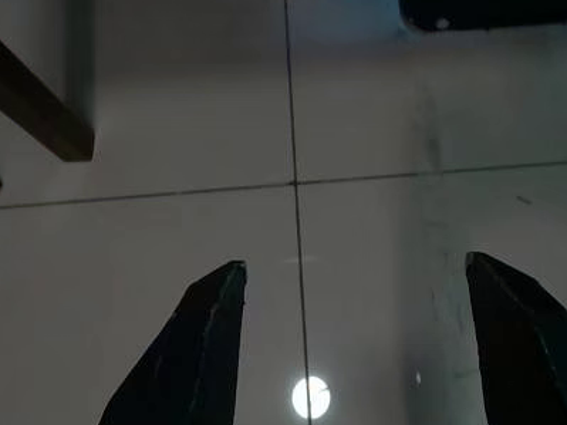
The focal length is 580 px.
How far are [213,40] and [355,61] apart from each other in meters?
0.220

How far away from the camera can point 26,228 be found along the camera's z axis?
0.846 metres

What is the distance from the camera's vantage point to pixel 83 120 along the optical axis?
874 millimetres

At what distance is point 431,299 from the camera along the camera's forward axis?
72.6 cm

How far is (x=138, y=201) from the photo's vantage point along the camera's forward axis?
32.68 inches

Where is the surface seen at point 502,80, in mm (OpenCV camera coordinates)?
(318, -193, 824)

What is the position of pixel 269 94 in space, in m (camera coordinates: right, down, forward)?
(-0.020, -0.174, 0.851)

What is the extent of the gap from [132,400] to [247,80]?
81.7 cm

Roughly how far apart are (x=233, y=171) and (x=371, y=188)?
194 millimetres

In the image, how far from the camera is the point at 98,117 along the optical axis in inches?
34.46

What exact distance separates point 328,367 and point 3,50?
51.8 cm

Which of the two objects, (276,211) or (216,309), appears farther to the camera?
(276,211)

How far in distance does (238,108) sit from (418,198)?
29.1 centimetres

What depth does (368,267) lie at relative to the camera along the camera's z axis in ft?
2.457

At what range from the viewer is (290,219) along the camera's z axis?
30.98 inches

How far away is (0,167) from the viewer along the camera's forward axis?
2.876 feet

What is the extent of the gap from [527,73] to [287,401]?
0.569m

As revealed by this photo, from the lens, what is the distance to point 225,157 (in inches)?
32.67

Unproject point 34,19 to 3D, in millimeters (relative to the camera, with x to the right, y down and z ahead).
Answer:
(-393, -307, 933)

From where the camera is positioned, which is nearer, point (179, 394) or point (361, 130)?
point (179, 394)

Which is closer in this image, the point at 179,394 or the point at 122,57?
the point at 179,394
